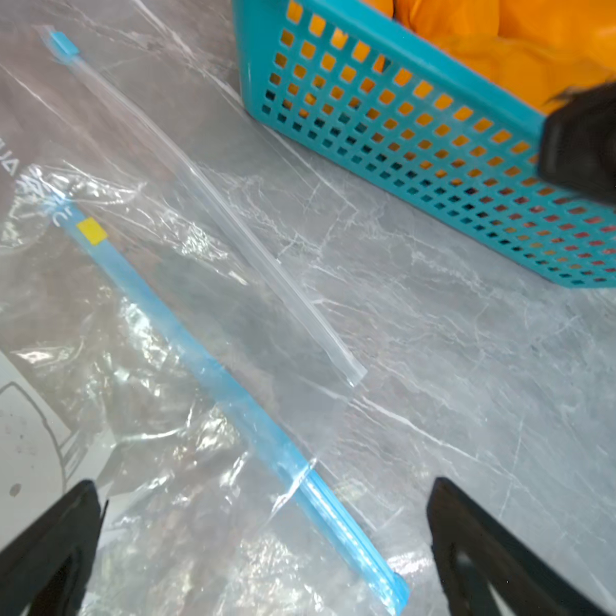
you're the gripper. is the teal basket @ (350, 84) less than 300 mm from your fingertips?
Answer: yes
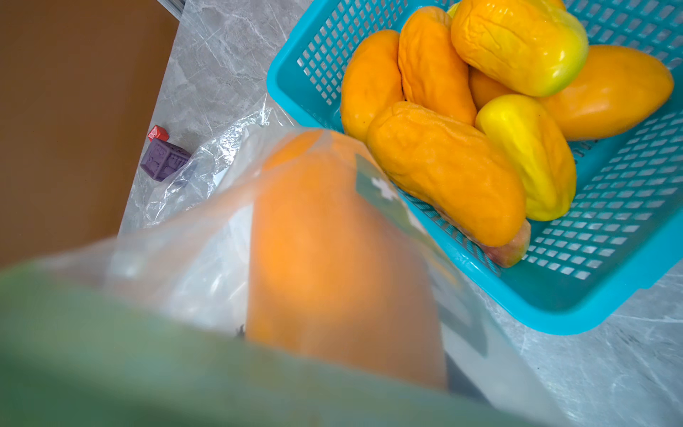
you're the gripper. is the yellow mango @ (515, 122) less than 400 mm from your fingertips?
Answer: yes
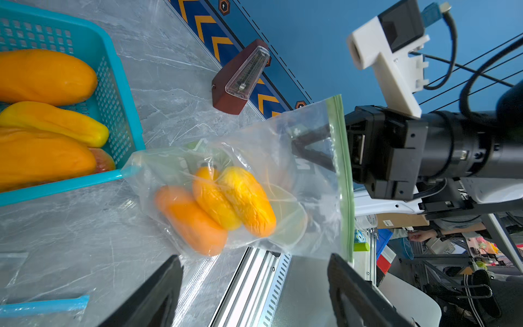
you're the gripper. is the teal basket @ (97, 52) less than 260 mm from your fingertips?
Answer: no
